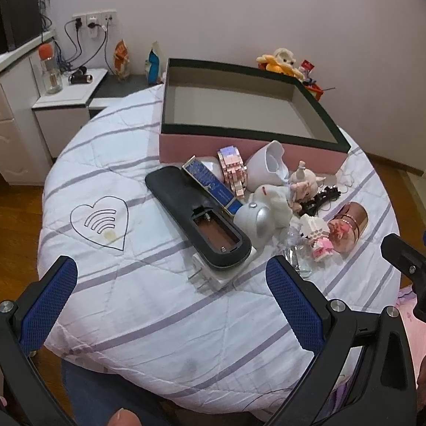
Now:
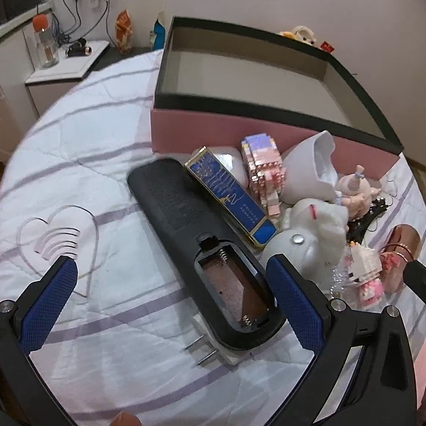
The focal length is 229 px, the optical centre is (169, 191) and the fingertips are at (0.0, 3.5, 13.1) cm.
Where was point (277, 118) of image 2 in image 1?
[242, 136]
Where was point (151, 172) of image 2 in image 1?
[160, 174]
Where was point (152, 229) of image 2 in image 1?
[163, 208]
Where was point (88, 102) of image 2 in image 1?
[109, 128]
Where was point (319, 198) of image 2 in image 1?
[272, 183]
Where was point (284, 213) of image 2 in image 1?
[249, 196]
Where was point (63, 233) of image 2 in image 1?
[104, 212]
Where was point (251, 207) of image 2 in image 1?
[225, 191]
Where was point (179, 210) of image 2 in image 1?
[180, 194]
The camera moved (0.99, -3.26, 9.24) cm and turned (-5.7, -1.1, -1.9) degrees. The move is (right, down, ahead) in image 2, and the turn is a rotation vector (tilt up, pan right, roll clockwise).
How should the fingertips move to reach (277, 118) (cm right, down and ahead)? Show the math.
Match in image 1: (242, 136)
Lens distortion: too large to triangulate
Depth: about 15.6 cm
Right of the camera: about 8.3 cm
Down from the camera: about -5.7 cm
Offset = (right, down, depth) - fingertips = (8.3, -5.7, 15.6) - (0.0, 3.5, 13.1) = (8.3, -9.2, 2.5) cm
Between the fingers? no
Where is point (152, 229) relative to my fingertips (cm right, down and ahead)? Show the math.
Match in image 1: (163, 208)
Lens distortion: small
Corrected for the turn = (163, 208) rotated by (5.7, 1.1, 1.9) degrees = (167, 185)
Parallax in y = 185 - 229 = -44 px
Pixels from centre = 185 - 191 = -6 px
Depth = (focal length * move down - pixels from centre * move ahead) / parallax = (229 * (-3.26) - (-6) * 9.24) / (-44) = (-746.54 - (-55.44)) / (-44) = -691.1 / (-44) = 15.7 cm
Right of the camera = (x - centre x) * depth / focal length = (152 - 169) * 15.7 / 229 = -1.2 cm
Down from the camera = (y - centre y) * depth / focal length = (229 - 191) * 15.7 / 229 = 2.6 cm
Offset = (right, down, depth) - fingertips = (-1.2, 2.6, 15.7) - (0.0, 3.5, 13.1) = (-1.2, -0.9, 2.6) cm
Between the fingers? no
